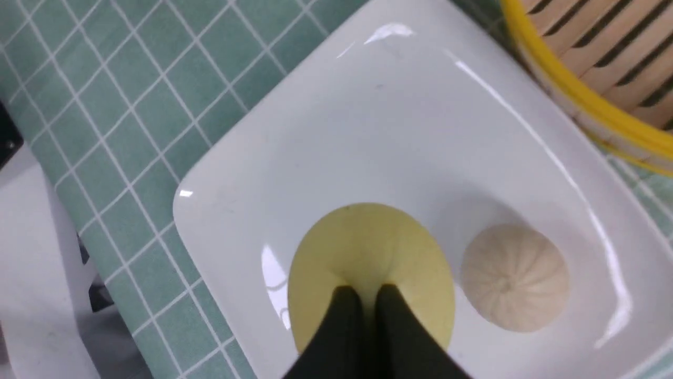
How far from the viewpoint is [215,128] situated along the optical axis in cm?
36.2

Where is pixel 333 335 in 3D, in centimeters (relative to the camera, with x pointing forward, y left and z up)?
(8.9, 0.3, -2.6)

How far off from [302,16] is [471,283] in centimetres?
22.2

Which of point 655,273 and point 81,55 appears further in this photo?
point 81,55

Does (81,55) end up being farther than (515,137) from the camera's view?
Yes

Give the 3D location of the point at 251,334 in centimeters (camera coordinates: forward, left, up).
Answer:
(32.7, 6.5, -9.3)

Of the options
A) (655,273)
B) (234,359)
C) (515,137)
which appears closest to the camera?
(655,273)

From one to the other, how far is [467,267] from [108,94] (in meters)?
0.331

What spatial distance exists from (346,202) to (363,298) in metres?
0.205

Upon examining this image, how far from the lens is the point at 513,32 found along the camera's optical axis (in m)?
0.233

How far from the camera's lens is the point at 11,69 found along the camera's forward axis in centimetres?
45.5

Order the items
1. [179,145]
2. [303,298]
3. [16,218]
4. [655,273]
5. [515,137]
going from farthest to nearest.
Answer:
1. [16,218]
2. [179,145]
3. [515,137]
4. [655,273]
5. [303,298]

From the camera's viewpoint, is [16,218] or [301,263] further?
[16,218]

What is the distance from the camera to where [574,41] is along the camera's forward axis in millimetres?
252

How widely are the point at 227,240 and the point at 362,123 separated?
0.127 m

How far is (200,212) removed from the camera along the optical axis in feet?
1.139

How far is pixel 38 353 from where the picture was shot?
0.548m

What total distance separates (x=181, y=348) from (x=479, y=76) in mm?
284

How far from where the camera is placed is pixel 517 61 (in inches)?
10.91

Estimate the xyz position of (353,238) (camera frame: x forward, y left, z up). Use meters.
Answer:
(0.125, -0.002, -0.011)

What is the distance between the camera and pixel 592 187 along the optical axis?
0.813 feet

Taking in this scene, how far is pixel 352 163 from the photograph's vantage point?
12.36 inches

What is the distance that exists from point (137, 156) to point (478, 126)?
0.270 m
